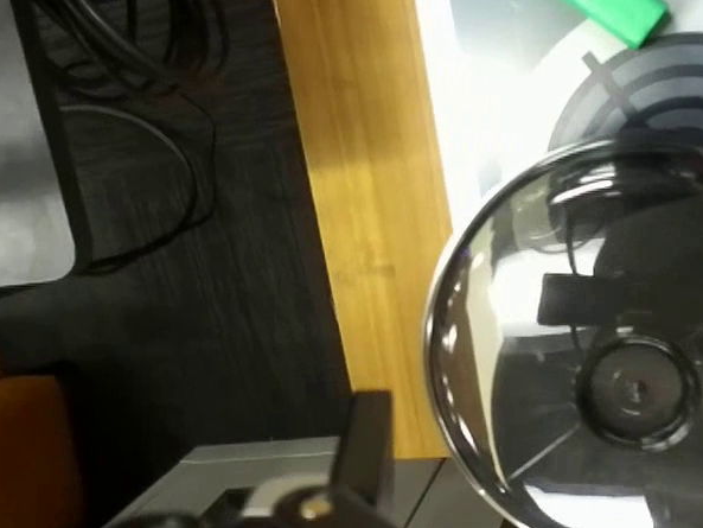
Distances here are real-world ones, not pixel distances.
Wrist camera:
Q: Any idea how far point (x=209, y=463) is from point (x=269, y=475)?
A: 0.4 ft
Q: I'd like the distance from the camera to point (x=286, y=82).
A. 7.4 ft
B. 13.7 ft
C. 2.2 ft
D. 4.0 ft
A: D.
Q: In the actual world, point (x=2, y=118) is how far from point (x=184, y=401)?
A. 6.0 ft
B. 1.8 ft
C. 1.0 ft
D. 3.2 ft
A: D.
